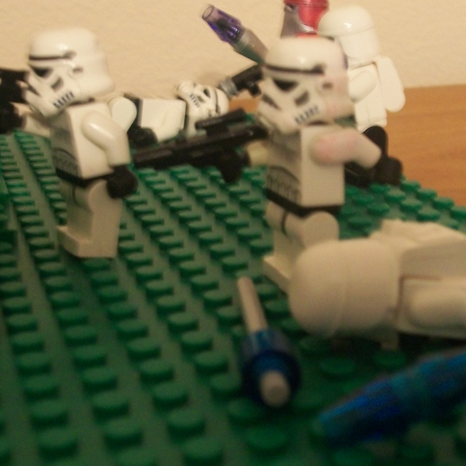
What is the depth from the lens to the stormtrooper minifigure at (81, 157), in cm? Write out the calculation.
Opposite edges: (50, 31), (106, 257)
True size parallel to the image plane ≈ 4.4 cm
Size in pixels = √((106 - 50)² + (257 - 31)²) = 233 px
Focal length ≈ 1040 px
Distance = focal length · true size / size in pixels = 1040 · 4.4 / 233 = 19.6 cm
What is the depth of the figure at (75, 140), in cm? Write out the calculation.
Opposite edges: (49, 30), (108, 257)
True size parallel to the image plane ≈ 4.4 cm
Size in pixels = √((108 - 49)² + (257 - 30)²) = 235 px
Distance = focal length · true size / size in pixels = 1040 · 4.4 / 235 = 19.5 cm
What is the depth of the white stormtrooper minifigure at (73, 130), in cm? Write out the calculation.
Opposite edges: (49, 30), (107, 258)
True size parallel to the image plane ≈ 4.4 cm
Size in pixels = √((107 - 49)² + (258 - 30)²) = 235 px
Distance = focal length · true size / size in pixels = 1040 · 4.4 / 235 = 19.5 cm
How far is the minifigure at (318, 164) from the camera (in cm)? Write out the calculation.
Opposite edges: (277, 41), (287, 290)
True size parallel to the image plane ≈ 4.3 cm
Size in pixels = √((287 - 277)² + (290 - 41)²) = 249 px
Distance = focal length · true size / size in pixels = 1040 · 4.3 / 249 = 18.0 cm
